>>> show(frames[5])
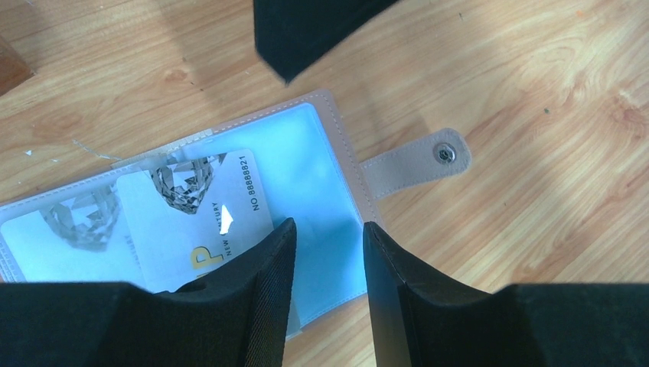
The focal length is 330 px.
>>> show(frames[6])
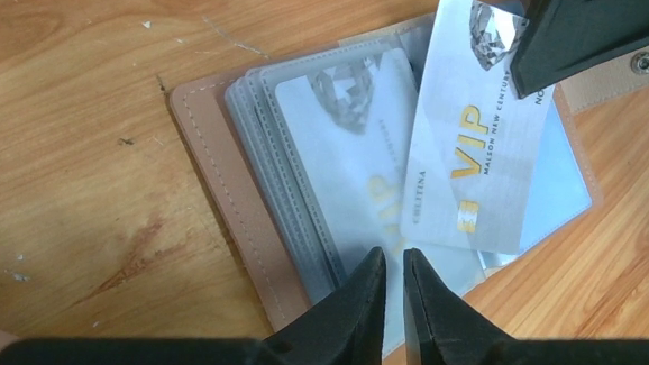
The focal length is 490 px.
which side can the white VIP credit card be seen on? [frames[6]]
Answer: right
